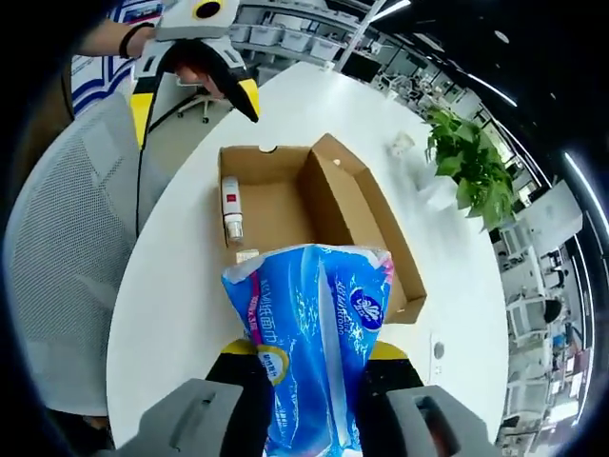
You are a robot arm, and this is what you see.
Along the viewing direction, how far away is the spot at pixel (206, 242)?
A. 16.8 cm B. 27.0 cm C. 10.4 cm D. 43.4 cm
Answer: B
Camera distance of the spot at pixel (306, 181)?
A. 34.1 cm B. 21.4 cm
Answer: A
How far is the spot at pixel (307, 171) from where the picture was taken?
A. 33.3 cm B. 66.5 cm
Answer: A
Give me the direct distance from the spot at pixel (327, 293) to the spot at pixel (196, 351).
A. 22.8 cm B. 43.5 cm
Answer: A
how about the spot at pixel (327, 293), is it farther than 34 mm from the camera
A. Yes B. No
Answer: A
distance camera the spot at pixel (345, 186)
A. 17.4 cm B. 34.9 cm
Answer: B
